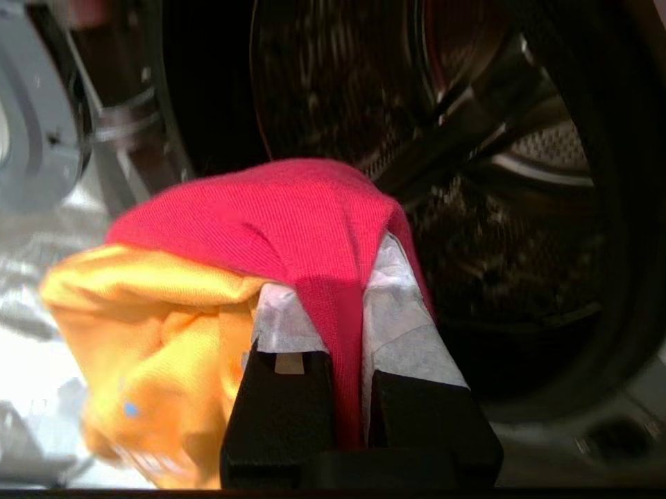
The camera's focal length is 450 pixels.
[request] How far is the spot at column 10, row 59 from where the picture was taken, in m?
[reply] It's 0.360m away.
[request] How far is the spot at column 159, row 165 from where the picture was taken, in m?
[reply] It's 0.495m away.
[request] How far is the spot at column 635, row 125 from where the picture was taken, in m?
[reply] It's 0.168m away.
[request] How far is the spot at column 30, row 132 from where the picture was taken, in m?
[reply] It's 0.421m away.
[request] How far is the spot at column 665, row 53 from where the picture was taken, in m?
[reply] It's 0.150m away.
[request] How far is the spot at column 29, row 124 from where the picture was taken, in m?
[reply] It's 0.412m away.
